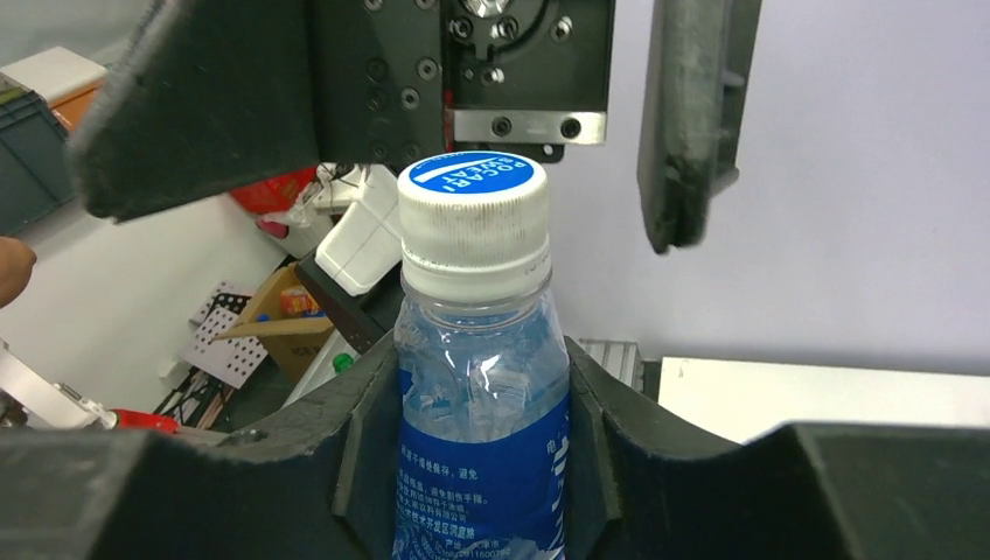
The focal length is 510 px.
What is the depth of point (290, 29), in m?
0.135
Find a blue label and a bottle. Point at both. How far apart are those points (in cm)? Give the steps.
Blue label: pixel (465, 172), depth ≈ 9.9 cm
Bottle: pixel (479, 338), depth ≈ 9.8 cm
Gap in the image plane ≈ 3.3 cm
Depth gap = 9.9 - 9.8 = 0.1 cm
Straight-line distance = √(gap in the image plane² + depth gap²) = √(3.3² + 0.1²) = 3.3 cm
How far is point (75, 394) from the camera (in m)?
0.852
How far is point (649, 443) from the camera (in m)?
0.070
